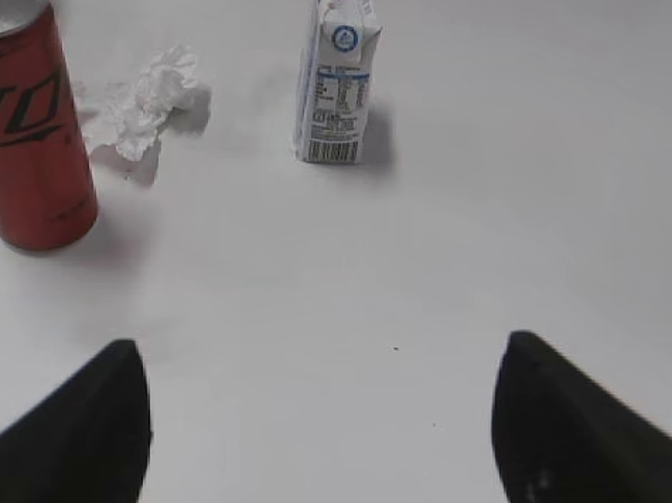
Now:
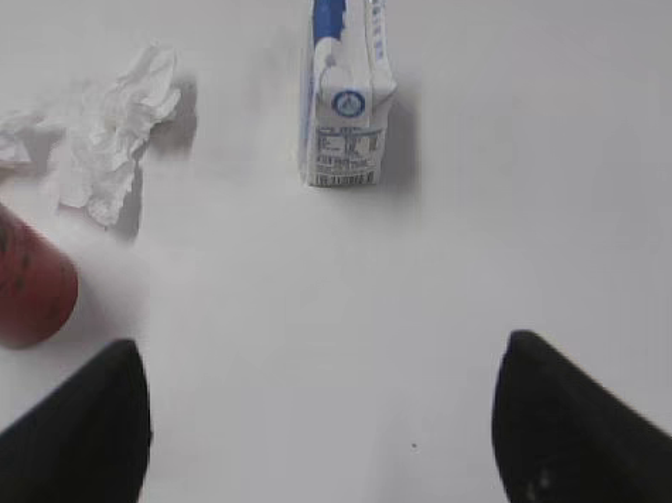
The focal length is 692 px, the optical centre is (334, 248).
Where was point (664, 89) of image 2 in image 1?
[587, 122]
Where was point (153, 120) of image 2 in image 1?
[178, 90]
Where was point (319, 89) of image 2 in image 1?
[322, 24]
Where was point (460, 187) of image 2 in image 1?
[429, 171]
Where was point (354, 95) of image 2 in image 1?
[349, 30]
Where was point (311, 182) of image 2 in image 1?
[305, 156]
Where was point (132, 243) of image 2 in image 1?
[147, 190]
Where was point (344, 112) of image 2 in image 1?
[341, 46]
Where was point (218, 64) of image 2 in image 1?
[229, 82]
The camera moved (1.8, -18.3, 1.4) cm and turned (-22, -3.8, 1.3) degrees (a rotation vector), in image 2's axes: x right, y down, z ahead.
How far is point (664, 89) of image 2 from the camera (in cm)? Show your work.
In image 1: (587, 122)
Lens distortion: small
Without the rotation = (587, 122) rotated by (22, 3.8, -1.3) degrees = (682, -207)
Parallax in y = -207 − 89 = -296 px
Pixels from centre = -207 − 248 = -455 px
Depth = (focal length × move down − pixels from centre × move ahead) ÷ parallax = (692 × (-18.3) − (-455) × 1.4) ÷ (-296) = (-12663.6 − (-637)) ÷ (-296) = -12026.6 ÷ (-296) = 40.6 cm
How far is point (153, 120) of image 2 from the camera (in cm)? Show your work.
In image 1: (178, 90)
Lens distortion: small
Without the rotation = (178, 90) rotated by (22, 3.8, -1.3) degrees = (194, -225)
Parallax in y = -225 − 120 = -345 px
Pixels from centre = -225 − 248 = -473 px
Depth = (focal length × move down − pixels from centre × move ahead) ÷ parallax = (692 × (-18.3) − (-473) × 1.4) ÷ (-345) = (-12663.6 − (-662.2)) ÷ (-345) = -12001.4 ÷ (-345) = 34.8 cm
